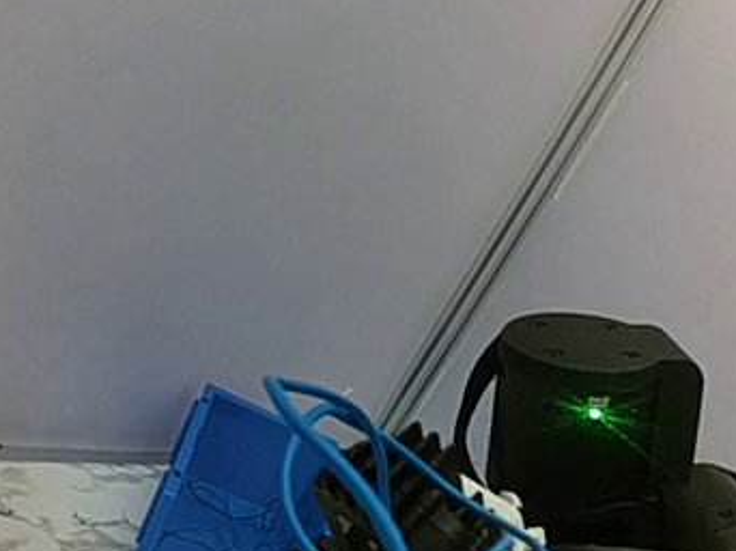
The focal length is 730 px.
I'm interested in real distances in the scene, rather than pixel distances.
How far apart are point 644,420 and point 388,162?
0.571m

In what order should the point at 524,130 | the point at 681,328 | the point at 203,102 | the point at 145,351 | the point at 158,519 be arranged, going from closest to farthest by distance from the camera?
the point at 158,519
the point at 203,102
the point at 145,351
the point at 681,328
the point at 524,130

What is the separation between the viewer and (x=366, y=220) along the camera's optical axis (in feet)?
2.611

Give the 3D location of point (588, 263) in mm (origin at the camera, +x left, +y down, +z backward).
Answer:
(-277, -15, -885)

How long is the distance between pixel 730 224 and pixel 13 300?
0.755 metres

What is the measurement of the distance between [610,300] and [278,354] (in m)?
0.405

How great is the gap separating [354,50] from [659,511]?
530 millimetres

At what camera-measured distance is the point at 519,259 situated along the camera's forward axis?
957mm

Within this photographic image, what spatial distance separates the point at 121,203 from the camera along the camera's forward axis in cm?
60.2

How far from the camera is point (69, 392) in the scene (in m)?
0.669

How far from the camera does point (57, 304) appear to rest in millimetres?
611

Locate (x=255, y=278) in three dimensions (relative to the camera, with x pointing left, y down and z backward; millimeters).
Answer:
(116, 3, -742)

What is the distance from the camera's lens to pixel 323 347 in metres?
0.865

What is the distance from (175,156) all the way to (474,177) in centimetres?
39.3

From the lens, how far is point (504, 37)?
771 millimetres

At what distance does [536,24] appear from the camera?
789mm

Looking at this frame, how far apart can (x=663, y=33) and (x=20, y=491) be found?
913 mm

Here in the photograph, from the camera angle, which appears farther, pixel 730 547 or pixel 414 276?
pixel 414 276

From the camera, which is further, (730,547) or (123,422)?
(123,422)

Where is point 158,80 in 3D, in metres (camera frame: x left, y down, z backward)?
(0.173, -0.158, -0.563)

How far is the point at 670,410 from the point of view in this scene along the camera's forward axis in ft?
0.757

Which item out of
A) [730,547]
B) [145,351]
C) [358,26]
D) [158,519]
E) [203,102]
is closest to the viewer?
[730,547]

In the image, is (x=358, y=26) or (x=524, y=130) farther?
(x=524, y=130)
